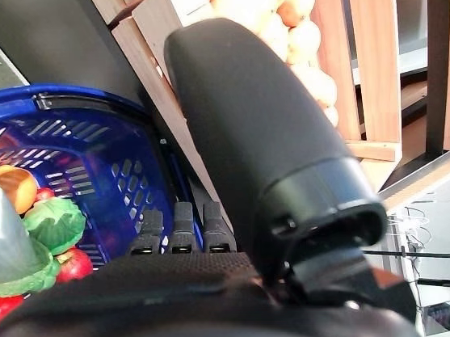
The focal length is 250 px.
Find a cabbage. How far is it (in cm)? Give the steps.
Pixel: (56, 221)
Edge pixels: (35, 203), (75, 243)
Apparent size = √((75 − 35)² + (243 − 203)²) = 57 px
Actual size ≈ 9.3 cm
Distance from the camera = focal length × actual size / apparent size = 250 × 9.3 / 57 = 40.8 cm
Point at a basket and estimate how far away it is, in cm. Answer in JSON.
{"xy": [88, 143], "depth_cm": 38.0}
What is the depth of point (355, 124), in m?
0.507
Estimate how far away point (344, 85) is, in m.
0.471
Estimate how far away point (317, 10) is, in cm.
41.7
